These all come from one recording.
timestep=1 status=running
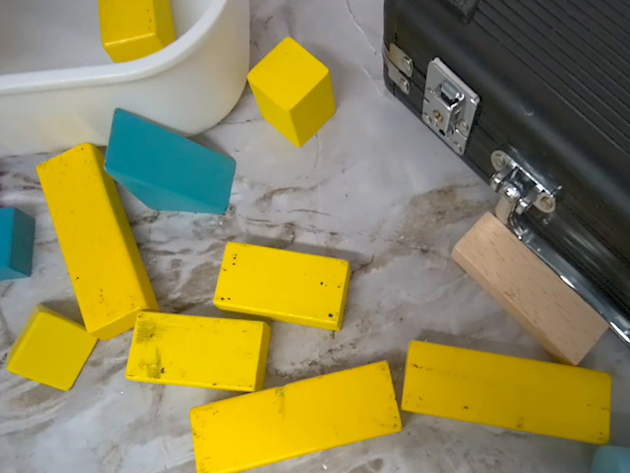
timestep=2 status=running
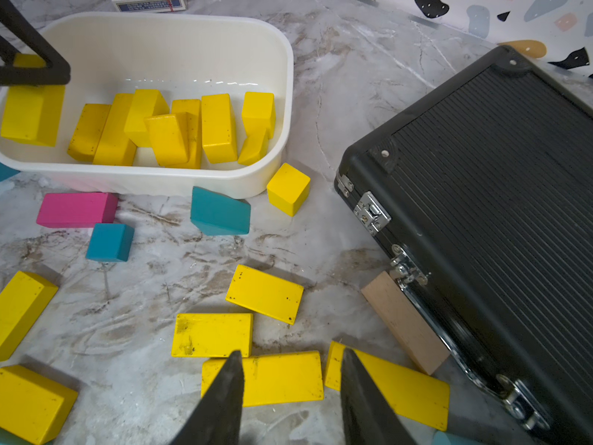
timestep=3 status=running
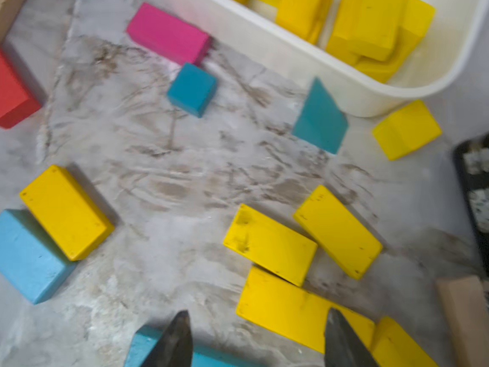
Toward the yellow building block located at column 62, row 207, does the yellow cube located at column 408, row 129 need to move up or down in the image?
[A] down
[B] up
[A] down
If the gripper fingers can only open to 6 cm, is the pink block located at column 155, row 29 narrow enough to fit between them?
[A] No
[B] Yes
[B] Yes
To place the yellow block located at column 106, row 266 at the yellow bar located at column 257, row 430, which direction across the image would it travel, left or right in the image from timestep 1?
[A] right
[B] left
[A] right
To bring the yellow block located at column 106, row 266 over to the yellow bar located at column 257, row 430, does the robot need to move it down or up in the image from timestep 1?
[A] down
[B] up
[A] down
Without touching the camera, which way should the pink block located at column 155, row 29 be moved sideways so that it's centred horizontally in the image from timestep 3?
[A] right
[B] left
[A] right
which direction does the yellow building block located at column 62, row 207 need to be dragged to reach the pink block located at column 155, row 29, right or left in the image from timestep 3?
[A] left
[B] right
[B] right
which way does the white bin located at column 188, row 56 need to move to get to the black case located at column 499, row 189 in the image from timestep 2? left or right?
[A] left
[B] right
[B] right
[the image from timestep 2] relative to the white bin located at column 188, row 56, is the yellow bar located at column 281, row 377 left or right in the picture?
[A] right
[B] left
[A] right
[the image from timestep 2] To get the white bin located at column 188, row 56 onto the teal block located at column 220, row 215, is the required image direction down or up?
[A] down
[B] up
[A] down
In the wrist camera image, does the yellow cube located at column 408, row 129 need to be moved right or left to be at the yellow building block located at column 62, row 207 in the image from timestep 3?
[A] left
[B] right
[A] left
